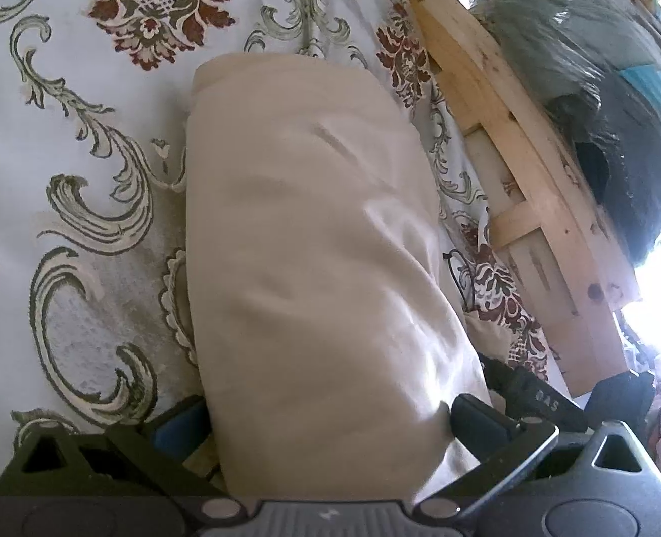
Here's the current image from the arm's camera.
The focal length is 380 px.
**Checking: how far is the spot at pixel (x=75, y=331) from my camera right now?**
11.4 cm

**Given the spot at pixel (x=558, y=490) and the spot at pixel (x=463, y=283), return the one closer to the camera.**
The spot at pixel (x=558, y=490)

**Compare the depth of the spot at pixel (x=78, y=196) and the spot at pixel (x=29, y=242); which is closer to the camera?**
The spot at pixel (x=29, y=242)

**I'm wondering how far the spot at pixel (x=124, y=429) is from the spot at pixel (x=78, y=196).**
11.4 cm

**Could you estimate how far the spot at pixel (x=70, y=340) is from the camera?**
11.1 cm

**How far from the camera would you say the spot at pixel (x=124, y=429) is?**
8.1 cm

